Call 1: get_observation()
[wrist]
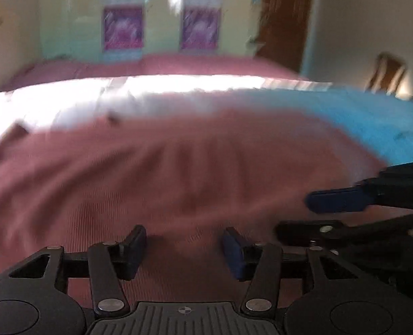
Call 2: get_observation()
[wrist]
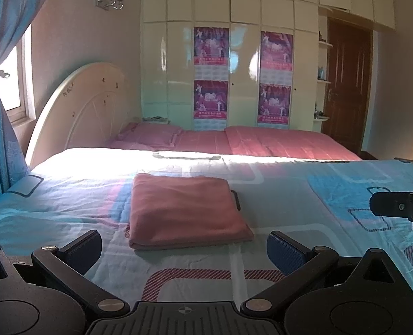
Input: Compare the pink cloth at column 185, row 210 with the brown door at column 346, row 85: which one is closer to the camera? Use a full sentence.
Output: In the comparison between the pink cloth at column 185, row 210 and the brown door at column 346, row 85, the closer to the camera is the pink cloth.
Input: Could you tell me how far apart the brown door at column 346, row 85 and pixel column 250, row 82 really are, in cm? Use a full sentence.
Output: The vector from the brown door at column 346, row 85 to pixel column 250, row 82 has a length of 159.2 cm.
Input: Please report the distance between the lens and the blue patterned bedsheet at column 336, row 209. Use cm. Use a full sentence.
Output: The blue patterned bedsheet at column 336, row 209 appears at a camera distance of 57.7 cm.
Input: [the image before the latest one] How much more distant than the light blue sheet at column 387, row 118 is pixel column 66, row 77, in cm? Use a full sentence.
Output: Compared with the light blue sheet at column 387, row 118, pixel column 66, row 77 is farther from the lens by 86.6 cm.
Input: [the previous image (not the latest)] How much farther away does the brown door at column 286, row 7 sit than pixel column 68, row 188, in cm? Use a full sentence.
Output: The extra depth of the brown door at column 286, row 7 over pixel column 68, row 188 is 251.8 cm.
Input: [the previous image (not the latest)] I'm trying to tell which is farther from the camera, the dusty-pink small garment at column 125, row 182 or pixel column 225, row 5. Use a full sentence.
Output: Out of the dusty-pink small garment at column 125, row 182 and pixel column 225, row 5, the one further from the camera is pixel column 225, row 5.
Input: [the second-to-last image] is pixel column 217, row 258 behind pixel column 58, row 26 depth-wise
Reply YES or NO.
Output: NO
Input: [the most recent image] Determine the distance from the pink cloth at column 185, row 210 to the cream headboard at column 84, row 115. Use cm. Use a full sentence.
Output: The distance separating the pink cloth at column 185, row 210 and the cream headboard at column 84, row 115 is roughly 113.5 cm.
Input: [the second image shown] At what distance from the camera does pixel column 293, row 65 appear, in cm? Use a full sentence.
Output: From the lens, pixel column 293, row 65 is about 264.6 cm away.
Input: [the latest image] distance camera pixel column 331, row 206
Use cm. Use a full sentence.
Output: Looking through the camera, pixel column 331, row 206 is about 59.3 cm away.
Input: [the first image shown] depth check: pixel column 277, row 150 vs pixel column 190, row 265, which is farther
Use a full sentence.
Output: Of pixel column 277, row 150 and pixel column 190, row 265, the one with the larger depth is pixel column 277, row 150.
